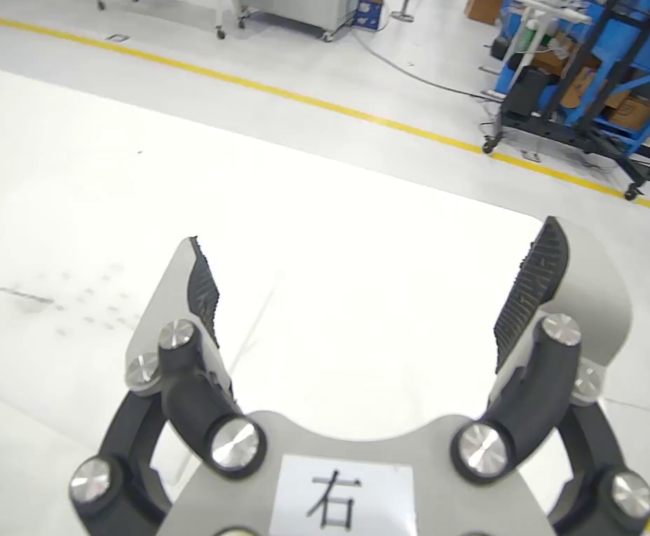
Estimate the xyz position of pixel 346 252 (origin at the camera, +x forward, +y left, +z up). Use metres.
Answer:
(0.368, -0.026, 0.017)

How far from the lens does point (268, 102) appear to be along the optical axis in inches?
70.31

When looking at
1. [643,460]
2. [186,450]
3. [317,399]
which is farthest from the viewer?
[643,460]

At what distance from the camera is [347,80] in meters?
2.078

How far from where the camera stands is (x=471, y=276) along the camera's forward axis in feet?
1.223

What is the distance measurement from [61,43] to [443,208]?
8.823ft

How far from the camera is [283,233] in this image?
0.373 metres

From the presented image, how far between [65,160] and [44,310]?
0.210m

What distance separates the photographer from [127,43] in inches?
78.60

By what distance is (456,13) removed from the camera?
356.1 cm

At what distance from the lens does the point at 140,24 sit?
2182 millimetres

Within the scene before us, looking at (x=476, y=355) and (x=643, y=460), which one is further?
(x=643, y=460)

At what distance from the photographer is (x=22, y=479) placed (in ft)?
0.747

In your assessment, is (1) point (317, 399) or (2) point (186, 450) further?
(1) point (317, 399)

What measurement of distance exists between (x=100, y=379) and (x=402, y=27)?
12.296 ft

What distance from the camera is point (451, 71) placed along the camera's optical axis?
2.428 m

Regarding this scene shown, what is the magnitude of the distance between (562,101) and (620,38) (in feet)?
1.332

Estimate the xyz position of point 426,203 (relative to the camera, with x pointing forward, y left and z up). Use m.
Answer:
(0.437, -0.138, 0.085)

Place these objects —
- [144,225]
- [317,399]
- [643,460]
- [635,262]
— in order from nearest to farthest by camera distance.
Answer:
[317,399], [144,225], [643,460], [635,262]

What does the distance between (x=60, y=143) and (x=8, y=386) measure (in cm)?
30.9

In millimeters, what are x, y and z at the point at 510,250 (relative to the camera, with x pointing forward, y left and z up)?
(404, -234, 21)

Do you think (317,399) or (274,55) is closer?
(317,399)

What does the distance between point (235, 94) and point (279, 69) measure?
17.83 inches
